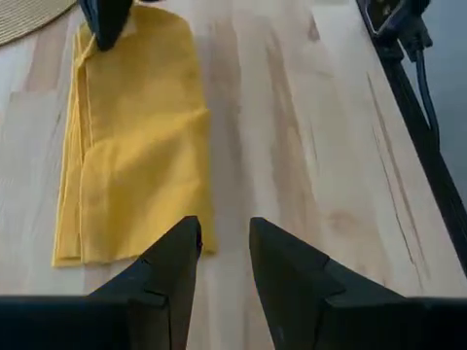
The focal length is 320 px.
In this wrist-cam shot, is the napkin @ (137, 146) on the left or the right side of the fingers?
left
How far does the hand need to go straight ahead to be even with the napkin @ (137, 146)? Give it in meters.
Roughly 0.157 m.
